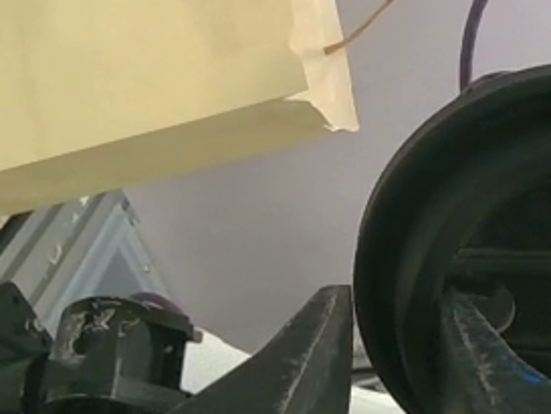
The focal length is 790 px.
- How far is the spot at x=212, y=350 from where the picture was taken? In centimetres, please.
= 49.0
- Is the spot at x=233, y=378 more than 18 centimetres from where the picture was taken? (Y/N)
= N
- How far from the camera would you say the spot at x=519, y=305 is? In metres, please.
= 0.139
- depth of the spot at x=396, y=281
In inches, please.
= 5.5
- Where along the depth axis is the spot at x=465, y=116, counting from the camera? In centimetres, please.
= 13.5
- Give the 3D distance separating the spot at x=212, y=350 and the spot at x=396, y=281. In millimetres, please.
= 361
